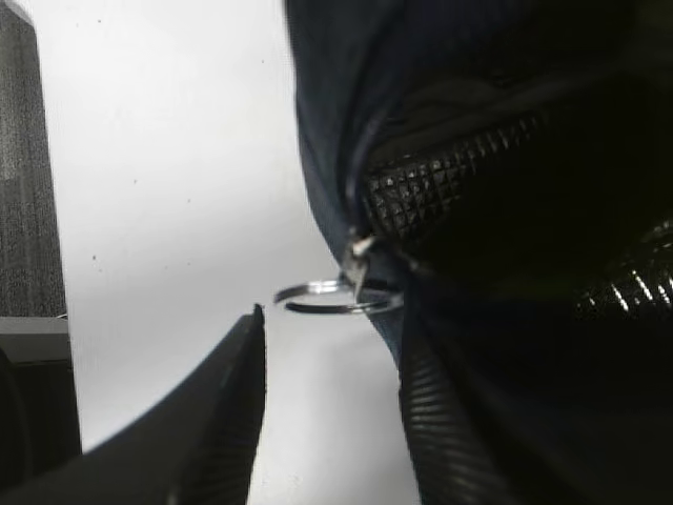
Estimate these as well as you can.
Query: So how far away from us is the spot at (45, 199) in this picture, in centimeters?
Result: 111.1 centimeters.
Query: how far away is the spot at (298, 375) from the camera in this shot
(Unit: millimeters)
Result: 183 millimeters.
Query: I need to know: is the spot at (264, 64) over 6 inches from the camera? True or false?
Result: True.
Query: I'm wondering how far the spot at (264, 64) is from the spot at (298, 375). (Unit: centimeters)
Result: 14.1 centimeters.
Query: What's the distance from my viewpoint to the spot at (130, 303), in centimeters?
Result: 19.6 centimeters.
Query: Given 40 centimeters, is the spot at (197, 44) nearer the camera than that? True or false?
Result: True.
